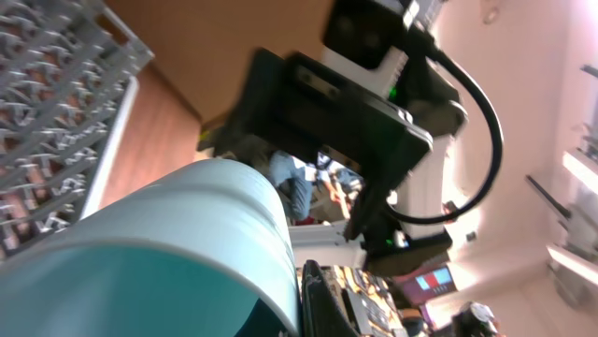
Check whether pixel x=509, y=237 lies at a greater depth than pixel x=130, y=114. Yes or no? Yes.
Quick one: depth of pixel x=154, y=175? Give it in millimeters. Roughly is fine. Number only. 616
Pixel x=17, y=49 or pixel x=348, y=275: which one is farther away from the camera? pixel x=348, y=275
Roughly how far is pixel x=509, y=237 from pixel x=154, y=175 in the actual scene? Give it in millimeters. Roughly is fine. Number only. 5483
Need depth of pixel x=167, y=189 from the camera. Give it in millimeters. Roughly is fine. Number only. 94
